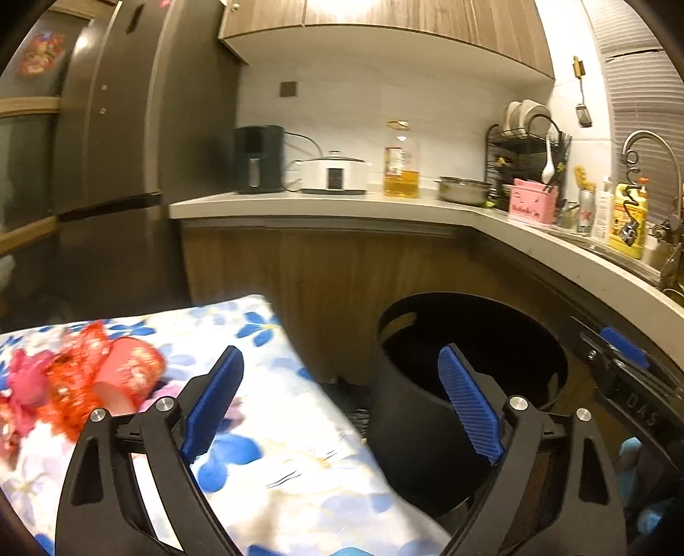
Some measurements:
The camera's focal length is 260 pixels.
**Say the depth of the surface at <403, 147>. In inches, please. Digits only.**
37.8

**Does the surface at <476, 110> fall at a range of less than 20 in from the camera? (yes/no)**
no

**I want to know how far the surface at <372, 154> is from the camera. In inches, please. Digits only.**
45.7

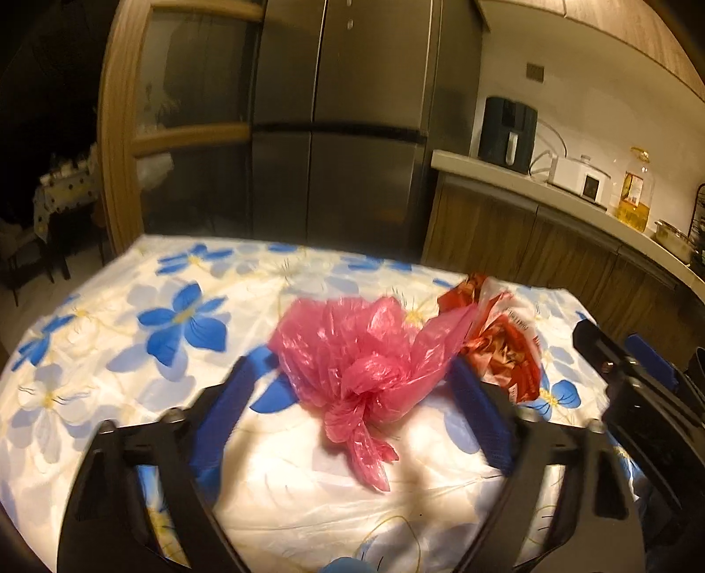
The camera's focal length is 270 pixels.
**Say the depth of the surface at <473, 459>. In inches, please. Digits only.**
5.2

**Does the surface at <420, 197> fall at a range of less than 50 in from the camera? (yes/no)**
yes

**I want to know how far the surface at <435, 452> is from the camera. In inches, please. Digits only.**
5.4

